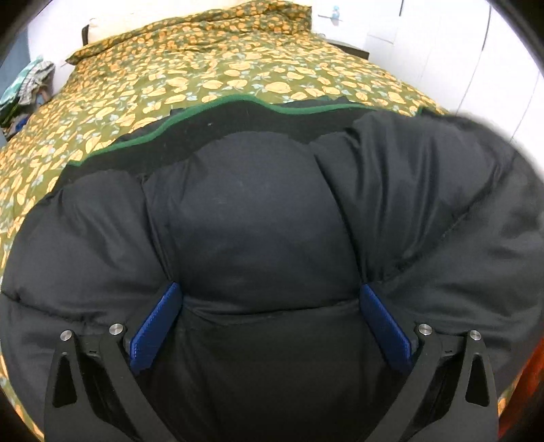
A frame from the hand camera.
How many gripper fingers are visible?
Two fingers

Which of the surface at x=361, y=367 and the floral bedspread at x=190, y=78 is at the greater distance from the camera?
The floral bedspread at x=190, y=78

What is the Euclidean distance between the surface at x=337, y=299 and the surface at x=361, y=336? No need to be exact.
Roughly 25 millimeters

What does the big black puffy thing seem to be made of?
It seems to be made of soft, shiny fabric.

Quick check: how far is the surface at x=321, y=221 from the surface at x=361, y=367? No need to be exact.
Roughly 78 millimeters

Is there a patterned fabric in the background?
Yes, there is a patterned fabric in the background.

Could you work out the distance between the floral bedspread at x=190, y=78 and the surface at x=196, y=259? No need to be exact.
Roughly 437 millimeters

